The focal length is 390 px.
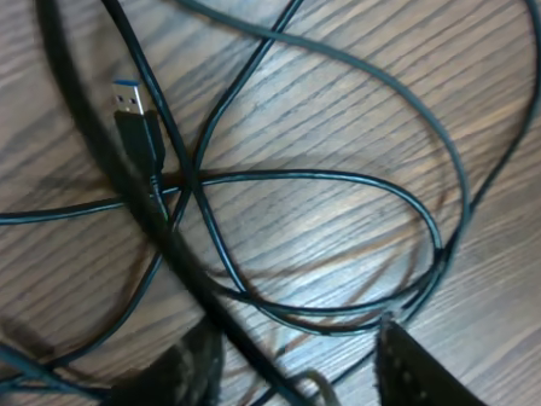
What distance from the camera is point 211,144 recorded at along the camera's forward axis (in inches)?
7.75

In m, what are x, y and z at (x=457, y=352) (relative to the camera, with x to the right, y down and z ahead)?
(0.130, 0.104, 0.263)

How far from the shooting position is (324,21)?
0.187 m

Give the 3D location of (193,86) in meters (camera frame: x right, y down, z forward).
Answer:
(-0.036, -0.055, 0.188)

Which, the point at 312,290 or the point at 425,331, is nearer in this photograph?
the point at 312,290

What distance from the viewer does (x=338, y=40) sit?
19.1 cm

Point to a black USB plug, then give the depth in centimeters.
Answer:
(135, 108), 16.7 centimeters

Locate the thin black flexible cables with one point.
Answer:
[304, 173]

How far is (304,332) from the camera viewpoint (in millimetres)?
238

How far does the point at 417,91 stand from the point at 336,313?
13.6 centimetres

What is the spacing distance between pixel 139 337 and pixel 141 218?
0.229 ft

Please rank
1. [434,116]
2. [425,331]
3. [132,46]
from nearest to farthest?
[132,46], [434,116], [425,331]

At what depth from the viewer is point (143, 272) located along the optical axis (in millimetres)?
211

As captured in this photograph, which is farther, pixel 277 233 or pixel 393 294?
pixel 393 294

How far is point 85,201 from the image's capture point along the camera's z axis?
196 mm

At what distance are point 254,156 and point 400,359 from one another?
0.144 meters

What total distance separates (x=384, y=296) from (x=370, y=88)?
12.6 centimetres

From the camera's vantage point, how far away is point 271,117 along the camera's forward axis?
0.646 ft

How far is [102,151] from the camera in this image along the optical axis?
0.625ft
